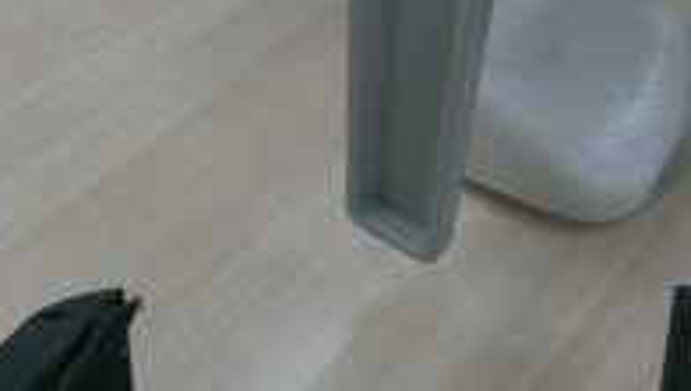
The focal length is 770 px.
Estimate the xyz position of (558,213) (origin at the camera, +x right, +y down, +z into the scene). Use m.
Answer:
(0.050, 0.004, 0.179)

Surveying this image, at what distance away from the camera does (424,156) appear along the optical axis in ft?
0.441

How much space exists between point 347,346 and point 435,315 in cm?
2.1

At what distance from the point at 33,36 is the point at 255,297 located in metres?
0.118

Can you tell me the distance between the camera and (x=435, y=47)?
0.396ft

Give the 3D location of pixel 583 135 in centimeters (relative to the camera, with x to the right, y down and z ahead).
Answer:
(5.7, -1.4, 18.6)

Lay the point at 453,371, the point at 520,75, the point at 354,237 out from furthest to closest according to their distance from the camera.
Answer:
the point at 520,75, the point at 354,237, the point at 453,371

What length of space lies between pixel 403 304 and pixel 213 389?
46 mm

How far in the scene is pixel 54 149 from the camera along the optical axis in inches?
8.03

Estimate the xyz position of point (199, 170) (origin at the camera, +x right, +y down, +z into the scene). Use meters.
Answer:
(-0.037, -0.006, 0.197)

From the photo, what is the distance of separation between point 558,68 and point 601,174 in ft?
0.129

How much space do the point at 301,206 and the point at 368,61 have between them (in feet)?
0.221

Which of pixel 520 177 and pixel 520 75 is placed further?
pixel 520 75

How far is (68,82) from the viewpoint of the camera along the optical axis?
8.68 inches

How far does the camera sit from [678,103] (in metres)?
0.195

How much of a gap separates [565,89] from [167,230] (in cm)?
10.6

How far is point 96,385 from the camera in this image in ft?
0.282

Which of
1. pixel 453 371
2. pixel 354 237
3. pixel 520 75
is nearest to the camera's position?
pixel 453 371

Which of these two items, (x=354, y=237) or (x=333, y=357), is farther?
(x=354, y=237)

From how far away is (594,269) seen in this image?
0.174 meters

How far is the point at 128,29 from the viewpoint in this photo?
235mm

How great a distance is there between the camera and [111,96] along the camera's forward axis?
0.216 m

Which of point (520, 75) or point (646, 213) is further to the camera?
point (520, 75)
